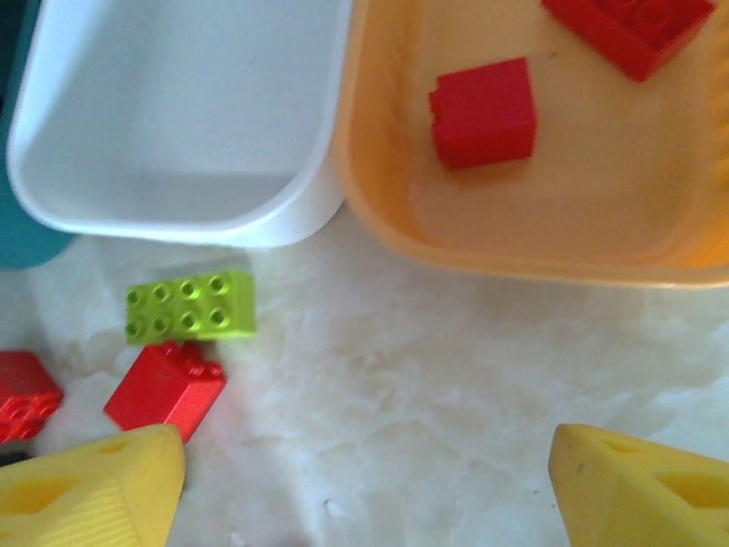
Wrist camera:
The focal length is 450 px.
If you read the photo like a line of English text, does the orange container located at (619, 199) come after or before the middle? After.
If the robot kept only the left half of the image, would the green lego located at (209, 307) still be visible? Yes.
